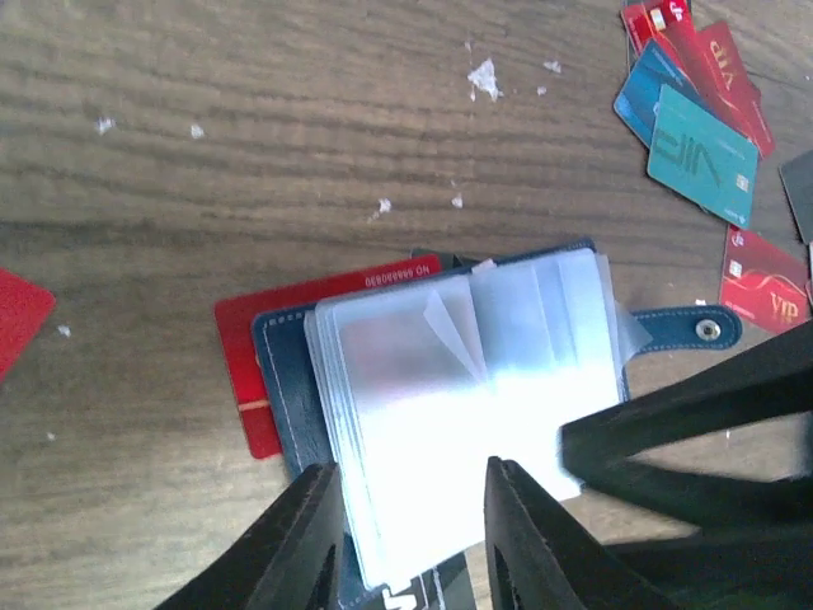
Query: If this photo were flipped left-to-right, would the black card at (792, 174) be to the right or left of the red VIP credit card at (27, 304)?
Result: left
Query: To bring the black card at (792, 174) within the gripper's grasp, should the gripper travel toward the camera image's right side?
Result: yes
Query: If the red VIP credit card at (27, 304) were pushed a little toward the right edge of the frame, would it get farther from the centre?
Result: no
